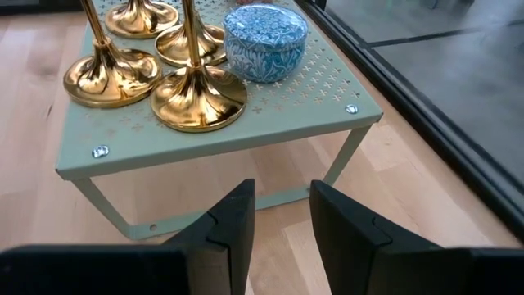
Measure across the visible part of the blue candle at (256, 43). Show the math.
Physical size ≈ 5.9 cm
Endpoints: (224, 43), (304, 43)
Size in the image = 304 - 224 = 80 px
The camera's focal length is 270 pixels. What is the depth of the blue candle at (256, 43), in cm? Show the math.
Distance from the camera = focal length · physical size / size in the image = 270 · 5.9 / 80 = 19.9 cm
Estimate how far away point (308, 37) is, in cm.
26.2
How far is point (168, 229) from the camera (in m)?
0.265
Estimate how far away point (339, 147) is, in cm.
35.1
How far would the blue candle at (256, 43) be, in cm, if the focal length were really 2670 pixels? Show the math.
Distance from the camera = focal length · physical size / size in the image = 2670 · 5.9 / 80 = 196.9 cm
